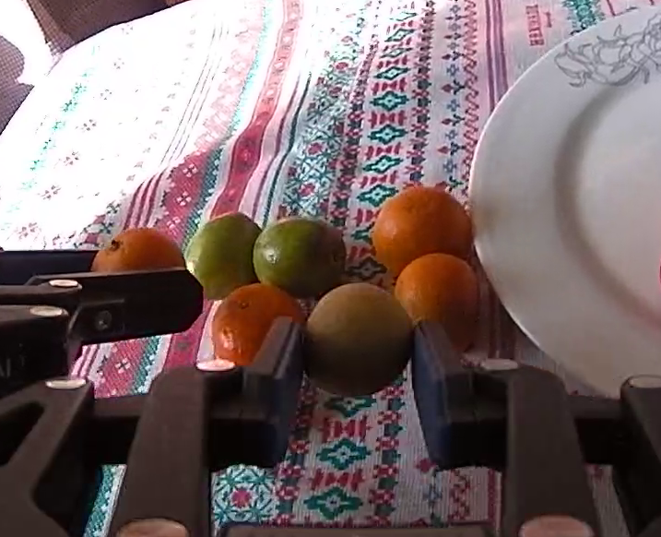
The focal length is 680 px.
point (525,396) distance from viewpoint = 8.9 cm.
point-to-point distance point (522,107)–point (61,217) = 23.6 cm.
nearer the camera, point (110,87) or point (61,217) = Point (61,217).
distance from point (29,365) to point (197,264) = 12.4 cm.
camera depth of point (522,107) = 25.6 cm.
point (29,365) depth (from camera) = 13.4 cm.
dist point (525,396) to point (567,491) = 2.3 cm.
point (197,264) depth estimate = 25.5 cm.
